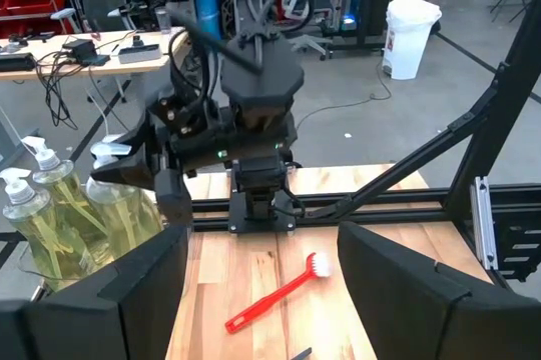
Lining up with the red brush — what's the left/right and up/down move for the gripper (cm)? right: 11.9; down: 25.5
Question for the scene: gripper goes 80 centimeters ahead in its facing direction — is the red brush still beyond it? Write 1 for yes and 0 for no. 0
